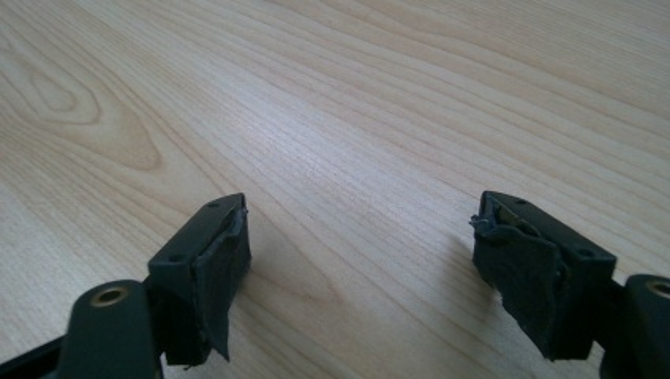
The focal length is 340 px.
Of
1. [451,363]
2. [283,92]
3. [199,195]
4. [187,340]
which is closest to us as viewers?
[187,340]

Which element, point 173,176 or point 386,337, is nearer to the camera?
point 386,337

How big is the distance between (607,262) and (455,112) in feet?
0.29

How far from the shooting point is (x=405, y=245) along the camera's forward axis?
10.8cm

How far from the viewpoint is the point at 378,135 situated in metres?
0.13

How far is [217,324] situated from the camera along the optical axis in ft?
0.22

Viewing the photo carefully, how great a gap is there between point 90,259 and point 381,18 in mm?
155

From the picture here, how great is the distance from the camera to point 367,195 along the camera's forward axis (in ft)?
0.38

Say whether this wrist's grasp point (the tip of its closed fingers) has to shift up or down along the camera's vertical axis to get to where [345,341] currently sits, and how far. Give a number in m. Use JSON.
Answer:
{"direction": "down", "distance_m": 0.035}

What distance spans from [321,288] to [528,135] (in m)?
0.10

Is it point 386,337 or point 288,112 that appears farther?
point 288,112

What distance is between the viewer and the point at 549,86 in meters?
0.14

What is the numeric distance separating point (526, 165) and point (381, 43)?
3.22 inches

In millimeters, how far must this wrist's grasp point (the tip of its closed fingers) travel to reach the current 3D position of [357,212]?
2

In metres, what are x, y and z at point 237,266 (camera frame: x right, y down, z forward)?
(-0.022, 0.018, 0.079)

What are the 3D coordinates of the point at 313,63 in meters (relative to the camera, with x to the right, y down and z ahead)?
(-0.009, -0.054, 0.149)

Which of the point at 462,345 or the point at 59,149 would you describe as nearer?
the point at 462,345

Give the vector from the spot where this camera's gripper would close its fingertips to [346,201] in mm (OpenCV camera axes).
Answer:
(-5, -3, 3)

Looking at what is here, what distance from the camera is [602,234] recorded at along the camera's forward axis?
110 millimetres

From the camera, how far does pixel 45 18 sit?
166 millimetres

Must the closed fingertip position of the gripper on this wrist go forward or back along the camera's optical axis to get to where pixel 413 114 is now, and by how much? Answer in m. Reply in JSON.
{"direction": "forward", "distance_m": 0.022}

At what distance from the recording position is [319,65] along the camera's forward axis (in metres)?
0.15

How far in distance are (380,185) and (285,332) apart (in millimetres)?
56

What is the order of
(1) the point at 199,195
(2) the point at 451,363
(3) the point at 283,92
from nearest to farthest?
(2) the point at 451,363 < (1) the point at 199,195 < (3) the point at 283,92

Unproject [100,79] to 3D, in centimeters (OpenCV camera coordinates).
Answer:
(-9.9, -4.6, 14.4)

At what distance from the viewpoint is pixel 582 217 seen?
0.369ft

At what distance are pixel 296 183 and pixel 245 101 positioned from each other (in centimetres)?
4.4
